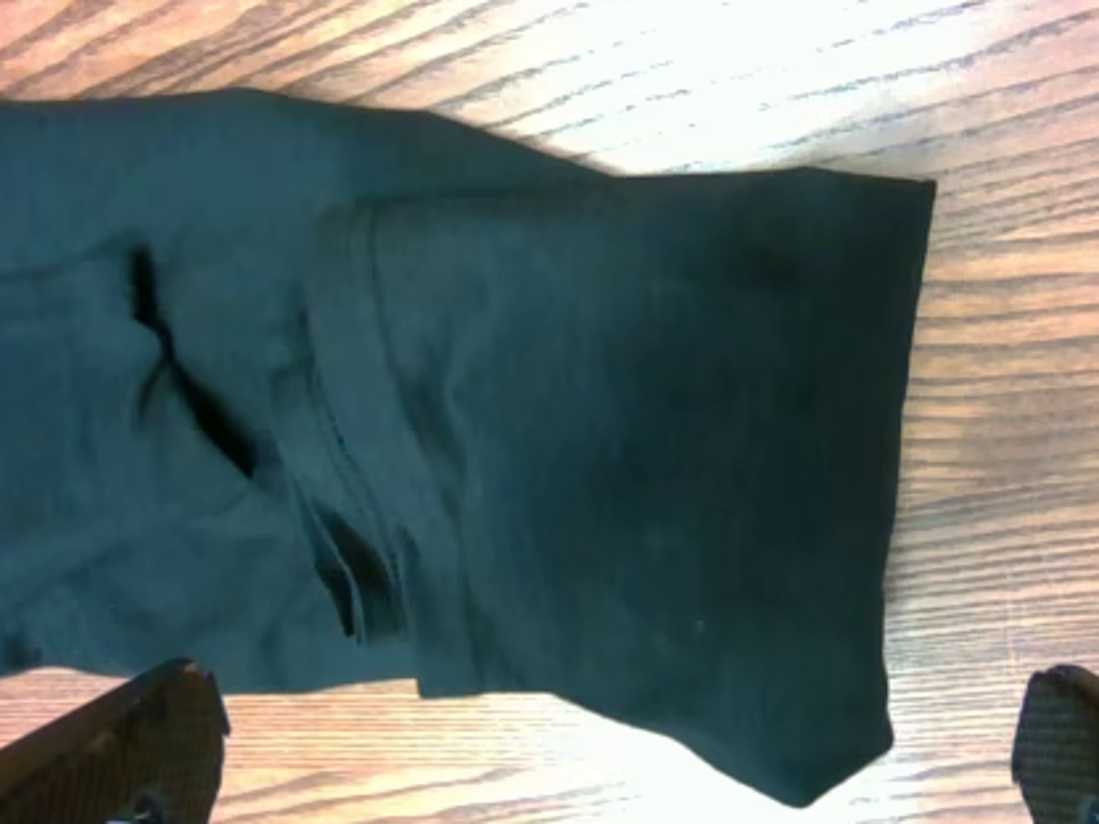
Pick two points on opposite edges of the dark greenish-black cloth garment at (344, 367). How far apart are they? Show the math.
True size ≈ 18.9 cm
Edges: (327, 685), (358, 108)
Apparent size = sqrt((358 - 327)^2 + (685 - 108)^2) = 578 px
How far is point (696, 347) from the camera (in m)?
0.208
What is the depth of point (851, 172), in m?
0.230
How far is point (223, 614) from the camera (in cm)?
28.5
